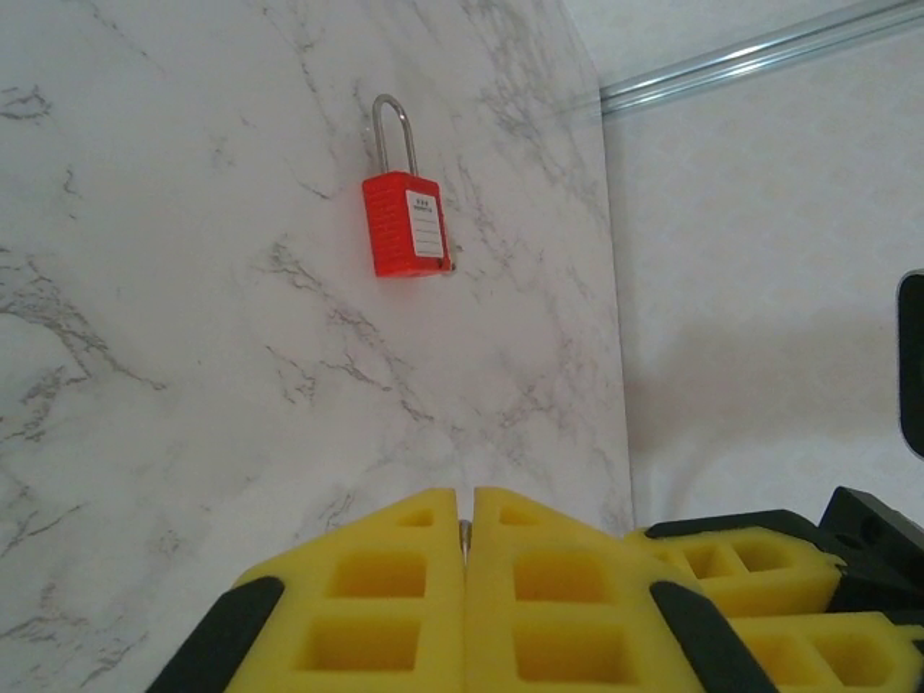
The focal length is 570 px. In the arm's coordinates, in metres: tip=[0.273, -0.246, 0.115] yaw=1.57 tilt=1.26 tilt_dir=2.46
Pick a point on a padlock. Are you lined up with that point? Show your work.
Padlock: at (402, 201)
Going straight down, the gripper lands at: (96, 516)
Gap right in the picture ≈ 0.094 m
Gap up in the picture ≈ 0.139 m
Picture right, in the arm's axes = (cos(yaw), sin(yaw)) = (cos(1.57), sin(1.57)) = (0.001, 1.000)
Picture up, in the arm's axes = (-sin(yaw), cos(yaw)) = (-1.000, 0.001)
Move = gap right · picture right + gap up · picture up = 0.094 · (0.001, 1.000) + 0.139 · (-1.000, 0.001) = (-0.139, 0.094) m
Target = tip + move = (0.273, -0.246) + (-0.139, 0.094) = (0.134, -0.152) m
Length of the move = √((-0.139)² + 0.094²) = 0.168 m
Lined up (within 0.02 m)? 0.168 ≥ 0.02, so no
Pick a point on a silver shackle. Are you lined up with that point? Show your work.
Silver shackle: at (383, 100)
Going straight down, the gripper lands at: (96, 516)
Gap right in the picture ≈ 0.090 m
Gap up in the picture ≈ 0.197 m
Picture right, in the arm's axes = (cos(yaw), sin(yaw)) = (cos(1.57), sin(1.57)) = (0.001, 1.000)
Picture up, in the arm's axes = (-sin(yaw), cos(yaw)) = (-1.000, 0.001)
Move = gap right · picture right + gap up · picture up = 0.090 · (0.001, 1.000) + 0.197 · (-1.000, 0.001) = (-0.197, 0.090) m
Target = tip + move = (0.273, -0.246) + (-0.197, 0.090) = (0.076, -0.156) m
Length of the move = √((-0.197)² + 0.090²) = 0.217 m
Lined up (within 0.02 m)? 0.217 ≥ 0.02, so no
